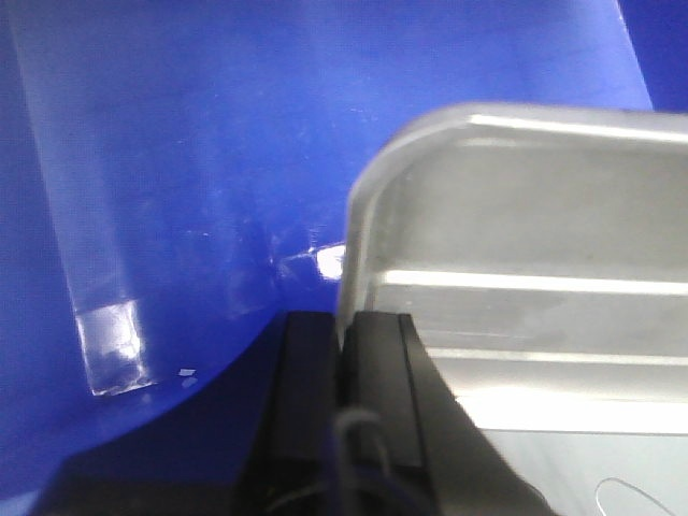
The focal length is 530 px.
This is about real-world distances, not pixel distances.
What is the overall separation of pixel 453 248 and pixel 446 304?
0.02 meters

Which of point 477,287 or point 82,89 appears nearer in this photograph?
point 477,287

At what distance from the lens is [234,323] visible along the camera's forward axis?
30.4cm

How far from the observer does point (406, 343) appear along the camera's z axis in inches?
4.12

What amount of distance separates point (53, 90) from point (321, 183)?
0.17 meters

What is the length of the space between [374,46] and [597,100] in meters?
0.15

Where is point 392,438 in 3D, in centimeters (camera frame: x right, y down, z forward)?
(0.9, 2.9, 7.6)

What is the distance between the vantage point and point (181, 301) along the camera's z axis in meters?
0.31

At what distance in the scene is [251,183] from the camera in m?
0.32

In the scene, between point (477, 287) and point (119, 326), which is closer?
point (477, 287)

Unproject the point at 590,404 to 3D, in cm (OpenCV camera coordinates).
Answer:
(8.2, 5.4, 16.9)

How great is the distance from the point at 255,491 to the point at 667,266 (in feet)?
0.39

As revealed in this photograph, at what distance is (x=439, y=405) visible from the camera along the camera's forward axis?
84 mm

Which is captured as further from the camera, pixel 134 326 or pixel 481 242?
pixel 134 326

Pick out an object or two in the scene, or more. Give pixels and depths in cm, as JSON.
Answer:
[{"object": "blue box", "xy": [195, 151], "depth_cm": 32.2}, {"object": "silver tray", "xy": [516, 324], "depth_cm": 14.6}]

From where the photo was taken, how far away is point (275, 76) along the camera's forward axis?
0.33 m

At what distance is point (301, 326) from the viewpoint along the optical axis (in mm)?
112

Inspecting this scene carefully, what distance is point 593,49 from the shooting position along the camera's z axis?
0.36 m
